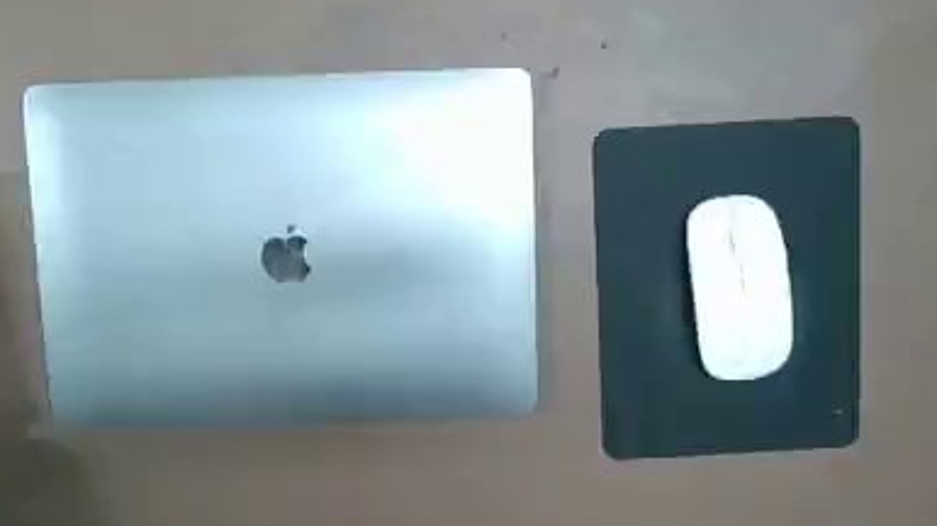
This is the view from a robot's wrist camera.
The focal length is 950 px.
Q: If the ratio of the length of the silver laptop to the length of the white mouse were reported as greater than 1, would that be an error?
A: no
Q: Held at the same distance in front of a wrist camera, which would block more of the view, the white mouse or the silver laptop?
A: the silver laptop
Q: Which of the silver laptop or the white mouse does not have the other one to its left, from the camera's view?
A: the silver laptop
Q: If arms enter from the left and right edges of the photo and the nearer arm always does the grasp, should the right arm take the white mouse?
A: yes
